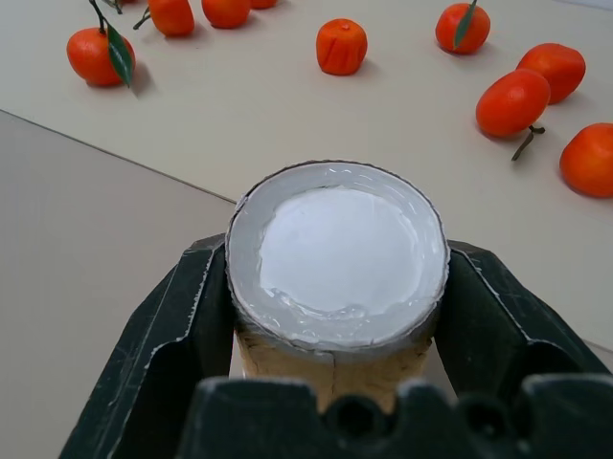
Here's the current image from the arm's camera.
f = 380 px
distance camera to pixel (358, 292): 77 millimeters
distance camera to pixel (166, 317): 62 millimeters
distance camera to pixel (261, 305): 73 millimeters
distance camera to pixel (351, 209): 89 millimeters
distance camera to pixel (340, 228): 86 millimeters
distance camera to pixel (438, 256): 80 millimeters
